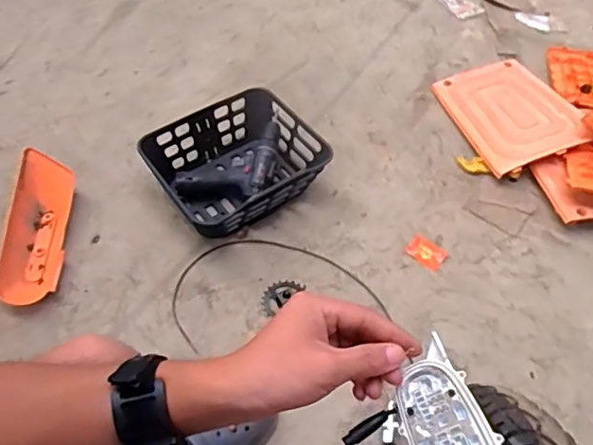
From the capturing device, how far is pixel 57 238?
1.057 m

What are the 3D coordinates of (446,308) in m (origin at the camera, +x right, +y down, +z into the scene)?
(0.275, 0.157, 1.030)

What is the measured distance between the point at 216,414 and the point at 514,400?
353 millimetres

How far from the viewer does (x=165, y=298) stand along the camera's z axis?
0.999m

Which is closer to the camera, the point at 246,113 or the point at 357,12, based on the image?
the point at 246,113

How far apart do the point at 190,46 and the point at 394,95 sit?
0.554 metres

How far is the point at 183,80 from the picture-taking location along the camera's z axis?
1.364 metres

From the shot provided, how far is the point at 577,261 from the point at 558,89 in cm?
50.3

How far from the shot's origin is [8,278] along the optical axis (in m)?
0.989

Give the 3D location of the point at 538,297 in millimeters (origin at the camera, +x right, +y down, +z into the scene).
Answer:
(451, 140, 1056)

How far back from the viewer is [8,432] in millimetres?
348

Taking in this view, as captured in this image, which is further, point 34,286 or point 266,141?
point 266,141

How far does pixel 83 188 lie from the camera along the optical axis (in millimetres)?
1157

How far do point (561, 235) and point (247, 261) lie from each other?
0.640m

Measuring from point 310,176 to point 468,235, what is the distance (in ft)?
1.120

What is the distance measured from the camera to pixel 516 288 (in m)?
1.068

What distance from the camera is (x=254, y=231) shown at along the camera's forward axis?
3.629ft

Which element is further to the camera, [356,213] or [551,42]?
[551,42]

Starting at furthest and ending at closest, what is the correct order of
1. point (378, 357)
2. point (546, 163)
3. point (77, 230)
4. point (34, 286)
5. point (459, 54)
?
point (459, 54)
point (546, 163)
point (77, 230)
point (34, 286)
point (378, 357)

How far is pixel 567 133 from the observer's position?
1.240 m

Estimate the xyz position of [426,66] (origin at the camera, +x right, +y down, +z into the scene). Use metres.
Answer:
(0.335, -0.404, 1.453)

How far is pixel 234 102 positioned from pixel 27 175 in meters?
0.449

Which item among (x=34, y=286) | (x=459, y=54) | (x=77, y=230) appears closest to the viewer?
(x=34, y=286)
